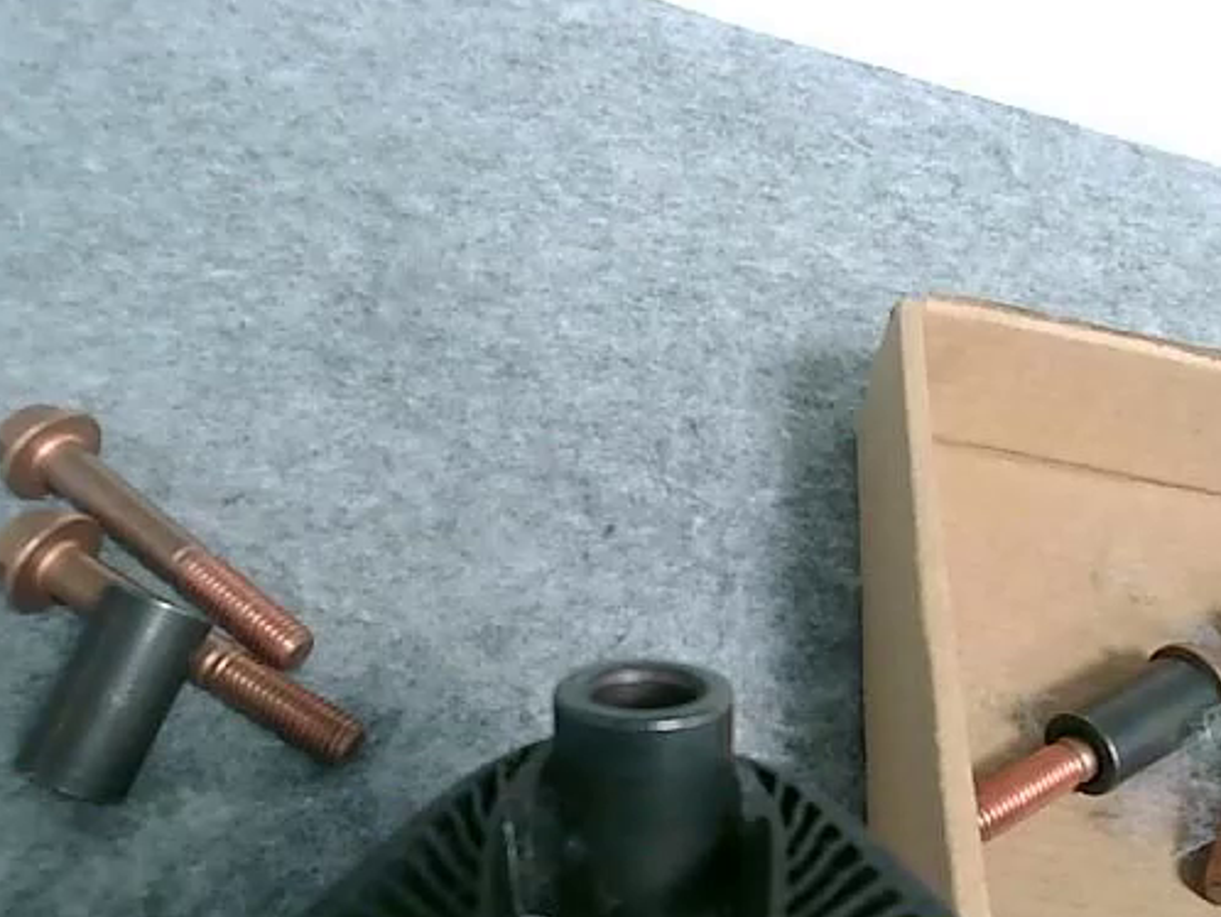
Q1. To shove the box at (1082, 494) toward the middle of the image, which side of it do you press on, left or right?
A1. right

Q2. Suppose the right side of the image were blacked out. Would the bolt at (47, 445) be hidden?
A2. no

